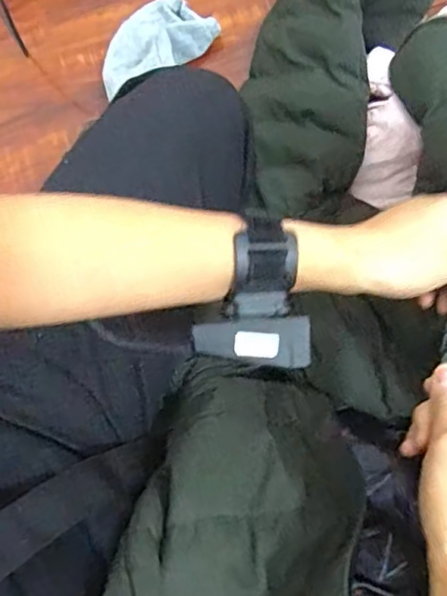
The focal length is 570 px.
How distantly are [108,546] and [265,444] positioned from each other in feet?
0.424

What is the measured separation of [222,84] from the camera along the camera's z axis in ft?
1.684

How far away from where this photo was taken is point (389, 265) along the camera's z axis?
1.079ft

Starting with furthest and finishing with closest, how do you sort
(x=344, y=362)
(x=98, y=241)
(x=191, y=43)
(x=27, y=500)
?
(x=191, y=43) → (x=344, y=362) → (x=27, y=500) → (x=98, y=241)

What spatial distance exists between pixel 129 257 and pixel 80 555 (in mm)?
175

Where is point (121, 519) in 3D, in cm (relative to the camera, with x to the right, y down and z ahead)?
(-6.1, 13.5, 39.0)

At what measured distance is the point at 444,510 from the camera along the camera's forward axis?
0.969 ft

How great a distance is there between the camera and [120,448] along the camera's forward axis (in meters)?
0.445

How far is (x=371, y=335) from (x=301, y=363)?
19.9 cm

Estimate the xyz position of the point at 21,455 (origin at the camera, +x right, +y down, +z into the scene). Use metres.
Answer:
(-0.127, 0.098, 0.401)

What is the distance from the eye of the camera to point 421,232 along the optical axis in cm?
33.4

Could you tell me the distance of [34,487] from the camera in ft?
1.244

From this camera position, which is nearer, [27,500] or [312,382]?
[27,500]

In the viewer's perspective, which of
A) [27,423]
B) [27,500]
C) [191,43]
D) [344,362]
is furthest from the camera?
[191,43]

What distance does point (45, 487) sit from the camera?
381 mm

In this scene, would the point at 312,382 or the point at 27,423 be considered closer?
the point at 27,423

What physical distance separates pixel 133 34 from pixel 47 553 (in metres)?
0.606

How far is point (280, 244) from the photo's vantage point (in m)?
0.315

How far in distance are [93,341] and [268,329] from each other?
17.9 centimetres

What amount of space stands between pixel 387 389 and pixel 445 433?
8.14 inches

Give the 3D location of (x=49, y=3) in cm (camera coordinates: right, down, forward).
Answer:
(-23.9, -40.5, 76.8)

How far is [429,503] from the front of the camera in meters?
0.302
